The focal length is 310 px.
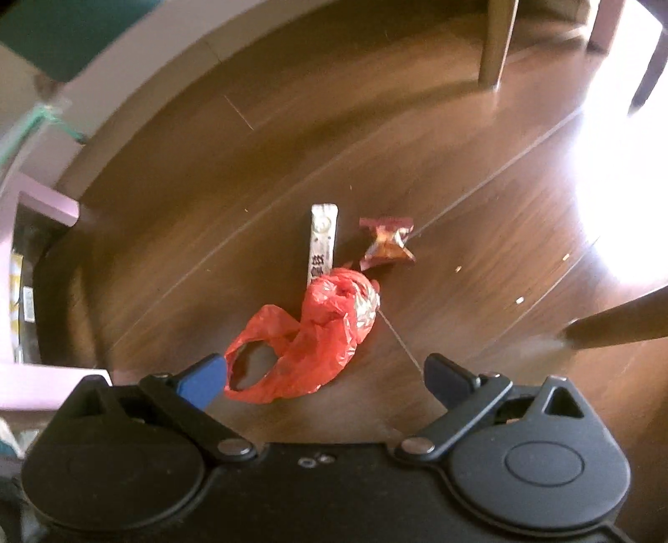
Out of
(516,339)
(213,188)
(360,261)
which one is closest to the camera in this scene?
(516,339)

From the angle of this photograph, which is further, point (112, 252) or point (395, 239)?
point (112, 252)

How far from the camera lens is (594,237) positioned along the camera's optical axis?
0.984ft

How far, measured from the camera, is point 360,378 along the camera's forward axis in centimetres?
34.1

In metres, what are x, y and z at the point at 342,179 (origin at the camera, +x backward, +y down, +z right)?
(-0.410, -0.148, 0.017)

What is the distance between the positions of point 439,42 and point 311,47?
0.266m

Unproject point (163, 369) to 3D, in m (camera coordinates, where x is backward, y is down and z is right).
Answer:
(-0.416, 0.126, -0.257)

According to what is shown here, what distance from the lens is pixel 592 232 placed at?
0.991ft

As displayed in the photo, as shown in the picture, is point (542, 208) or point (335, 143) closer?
point (542, 208)

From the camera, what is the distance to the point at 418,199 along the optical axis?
37.6 centimetres

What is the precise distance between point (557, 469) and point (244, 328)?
15.27 inches

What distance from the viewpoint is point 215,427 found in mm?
62

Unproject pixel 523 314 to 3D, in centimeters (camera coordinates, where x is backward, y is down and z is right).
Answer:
(-30.8, 3.2, 22.4)

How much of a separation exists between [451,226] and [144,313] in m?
0.483

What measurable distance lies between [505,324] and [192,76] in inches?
28.81

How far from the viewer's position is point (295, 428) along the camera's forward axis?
34.5 cm

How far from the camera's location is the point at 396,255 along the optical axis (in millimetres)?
358

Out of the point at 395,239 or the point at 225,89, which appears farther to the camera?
the point at 225,89

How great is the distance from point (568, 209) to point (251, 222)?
451mm

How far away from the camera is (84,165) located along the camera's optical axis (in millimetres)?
512

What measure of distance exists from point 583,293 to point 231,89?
716 mm

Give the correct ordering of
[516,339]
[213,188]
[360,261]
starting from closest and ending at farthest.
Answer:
[516,339] → [360,261] → [213,188]

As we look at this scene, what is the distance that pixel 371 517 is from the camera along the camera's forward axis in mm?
39
